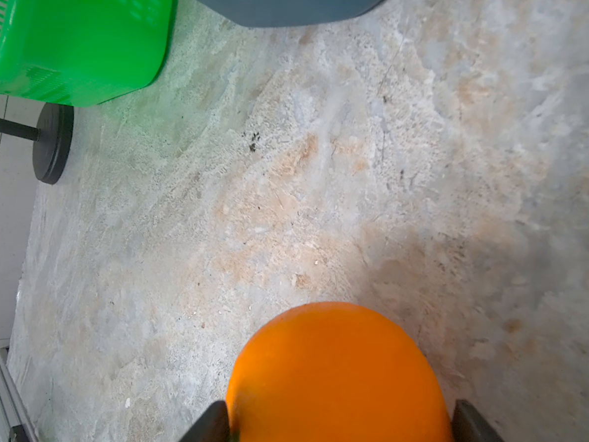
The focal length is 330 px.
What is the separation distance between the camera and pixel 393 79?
5.58 inches

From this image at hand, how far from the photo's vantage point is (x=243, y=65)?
0.224 m

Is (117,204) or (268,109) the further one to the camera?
(117,204)

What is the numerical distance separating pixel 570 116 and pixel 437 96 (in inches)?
1.82

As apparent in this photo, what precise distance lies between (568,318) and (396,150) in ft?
0.269

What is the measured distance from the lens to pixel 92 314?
0.362 meters

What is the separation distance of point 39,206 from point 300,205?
554 mm

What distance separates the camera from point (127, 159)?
0.347 meters

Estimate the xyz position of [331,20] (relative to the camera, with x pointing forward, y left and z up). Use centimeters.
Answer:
(15.9, -1.9, 8.9)

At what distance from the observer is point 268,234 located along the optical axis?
18.9 centimetres

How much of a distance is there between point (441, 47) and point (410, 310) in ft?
0.321

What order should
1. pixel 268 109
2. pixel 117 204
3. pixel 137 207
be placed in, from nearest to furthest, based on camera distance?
pixel 268 109, pixel 137 207, pixel 117 204

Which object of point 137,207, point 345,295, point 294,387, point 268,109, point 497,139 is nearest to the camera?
point 294,387

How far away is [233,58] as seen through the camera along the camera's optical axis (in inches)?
9.19

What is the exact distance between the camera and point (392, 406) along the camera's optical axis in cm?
7.6

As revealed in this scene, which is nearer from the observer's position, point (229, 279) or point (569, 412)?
point (569, 412)

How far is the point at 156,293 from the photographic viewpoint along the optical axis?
0.272m

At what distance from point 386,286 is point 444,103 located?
72mm

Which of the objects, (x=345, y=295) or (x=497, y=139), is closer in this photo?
(x=497, y=139)

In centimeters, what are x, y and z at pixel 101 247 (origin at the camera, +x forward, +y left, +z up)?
(36.5, 19.0, -2.5)

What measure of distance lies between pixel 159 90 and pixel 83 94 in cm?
9.0

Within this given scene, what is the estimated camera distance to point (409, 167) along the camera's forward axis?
0.132m

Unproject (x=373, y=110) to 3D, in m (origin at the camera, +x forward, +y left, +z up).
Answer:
(0.148, -0.036, 0.046)
